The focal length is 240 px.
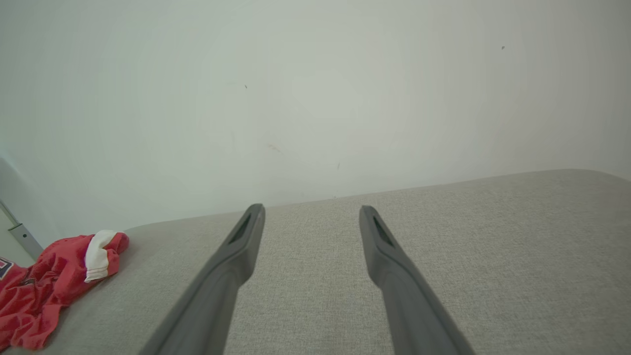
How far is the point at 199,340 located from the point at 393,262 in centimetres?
6.1

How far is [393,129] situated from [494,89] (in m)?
0.21

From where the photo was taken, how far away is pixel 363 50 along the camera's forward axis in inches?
20.05

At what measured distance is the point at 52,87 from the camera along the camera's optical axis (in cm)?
67.2

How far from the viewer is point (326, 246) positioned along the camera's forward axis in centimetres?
31.7

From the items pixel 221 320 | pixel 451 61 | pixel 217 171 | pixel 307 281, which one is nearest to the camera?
pixel 221 320

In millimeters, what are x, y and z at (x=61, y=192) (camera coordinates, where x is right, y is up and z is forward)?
(-932, 12, 854)

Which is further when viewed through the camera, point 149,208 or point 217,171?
point 149,208

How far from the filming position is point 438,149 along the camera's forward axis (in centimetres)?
56.9

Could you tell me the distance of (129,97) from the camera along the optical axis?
0.65 metres

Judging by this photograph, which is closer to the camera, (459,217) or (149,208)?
(459,217)

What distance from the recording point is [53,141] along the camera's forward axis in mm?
761

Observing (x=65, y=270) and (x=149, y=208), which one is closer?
(x=65, y=270)

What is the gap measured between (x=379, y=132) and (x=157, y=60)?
574mm

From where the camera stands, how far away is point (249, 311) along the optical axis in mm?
249

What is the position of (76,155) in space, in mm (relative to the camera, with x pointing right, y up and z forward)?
(-783, 133, 767)

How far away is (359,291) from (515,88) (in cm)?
54.5

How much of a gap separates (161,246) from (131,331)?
0.624ft

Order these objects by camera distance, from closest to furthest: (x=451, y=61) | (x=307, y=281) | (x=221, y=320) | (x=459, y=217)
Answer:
(x=221, y=320) < (x=307, y=281) < (x=459, y=217) < (x=451, y=61)

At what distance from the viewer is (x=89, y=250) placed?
358mm

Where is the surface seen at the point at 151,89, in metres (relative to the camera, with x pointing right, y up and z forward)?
(-0.431, 0.278, 0.627)

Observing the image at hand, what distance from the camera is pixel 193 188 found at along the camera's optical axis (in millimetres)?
738

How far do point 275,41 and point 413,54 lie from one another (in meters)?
0.30
